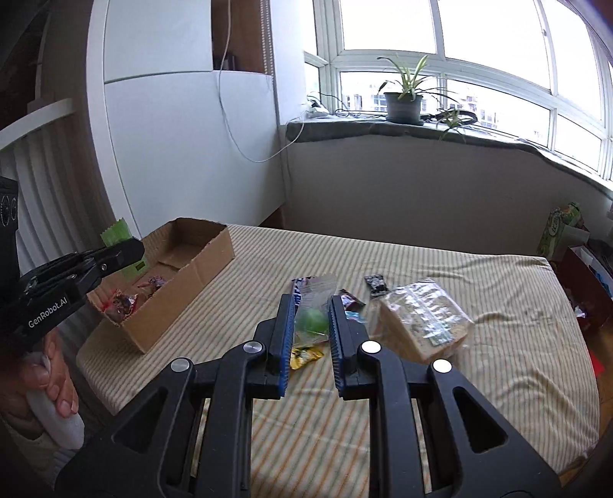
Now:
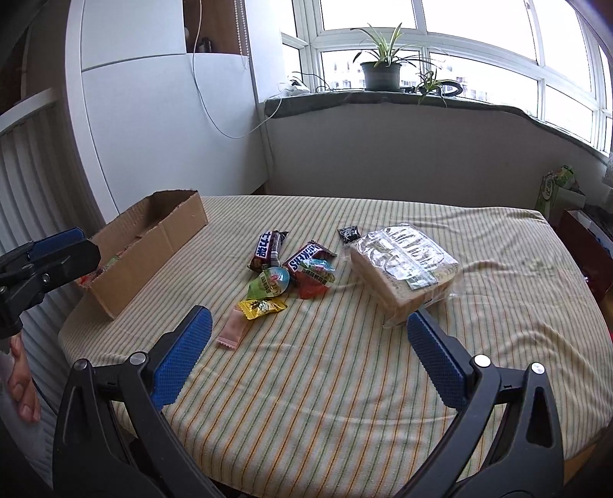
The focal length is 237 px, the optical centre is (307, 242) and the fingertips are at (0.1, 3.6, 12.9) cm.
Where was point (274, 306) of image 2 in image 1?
[313, 354]
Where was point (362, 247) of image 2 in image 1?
[391, 303]
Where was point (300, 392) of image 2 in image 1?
[339, 429]
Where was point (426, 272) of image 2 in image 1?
[446, 331]
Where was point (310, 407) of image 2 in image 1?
[347, 441]
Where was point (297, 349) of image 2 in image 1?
[335, 394]
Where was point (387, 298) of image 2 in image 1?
[411, 351]
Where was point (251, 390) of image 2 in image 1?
[296, 429]
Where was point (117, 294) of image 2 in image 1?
[148, 331]
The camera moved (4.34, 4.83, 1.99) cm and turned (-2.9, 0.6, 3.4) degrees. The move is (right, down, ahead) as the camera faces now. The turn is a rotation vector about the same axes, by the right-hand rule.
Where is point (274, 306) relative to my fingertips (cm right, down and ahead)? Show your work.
In image 1: (313, 354)
Lens distortion: small
With the camera's turn undone = (313, 354) rotated by (2.9, -0.6, -3.4) degrees = (317, 339)
Shift in x = 317 - 274 = 43 px
Pixels from centre = 317 - 307 = 10 px
Depth = (focal length * move right - pixels from centre * move ahead) / shift = (237 * 4.34 - 10 * 1.99) / 43 = (1028.58 - 19.9) / 43 = 1008.68 / 43 = 23.5 cm
Right of the camera ~ -3.4 cm
Down from the camera ~ 6.5 cm
Offset = (right, down, depth) - fingertips = (-3.4, 6.5, 23.5) - (0.1, 3.6, 12.9) = (-3.5, 2.9, 10.6) cm
Between the fingers? no
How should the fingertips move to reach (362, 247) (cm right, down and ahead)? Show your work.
In image 1: (391, 303)
Lens distortion: too large to triangulate
Depth by eye ~ 25.2 cm
Right of the camera = (x - centre x) * depth / focal length = (362 - 307) * 25.2 / 237 = 5.8 cm
Down from the camera = (y - centre y) * depth / focal length = (247 - 242) * 25.2 / 237 = 0.5 cm
Offset = (right, down, depth) - fingertips = (5.8, 0.5, 25.2) - (0.1, 3.6, 12.9) = (5.7, -3.1, 12.3) cm
Between the fingers? no
